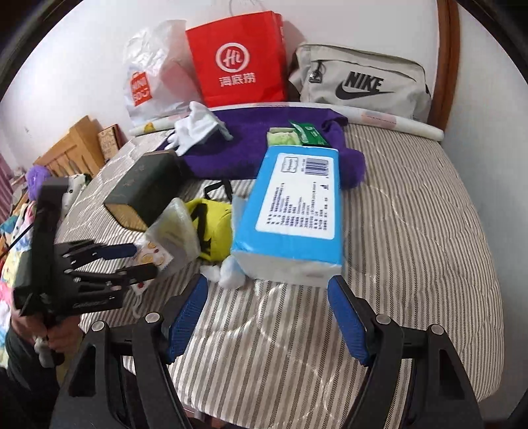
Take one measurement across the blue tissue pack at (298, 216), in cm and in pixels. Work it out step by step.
Real span ≈ 8.9 cm
Endpoints: (241, 216), (343, 217)
Span in the image = √((343 - 241)² + (217 - 216)²) = 102 px
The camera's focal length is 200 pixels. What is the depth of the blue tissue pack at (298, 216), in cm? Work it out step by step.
Depth = focal length × real span / span in the image = 200 × 8.9 / 102 = 17.5 cm
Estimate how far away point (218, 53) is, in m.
0.363
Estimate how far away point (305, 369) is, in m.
0.146
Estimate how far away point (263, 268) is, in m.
0.175
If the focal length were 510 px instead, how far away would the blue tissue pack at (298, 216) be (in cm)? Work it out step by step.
Depth = focal length × real span / span in the image = 510 × 8.9 / 102 = 44.5 cm
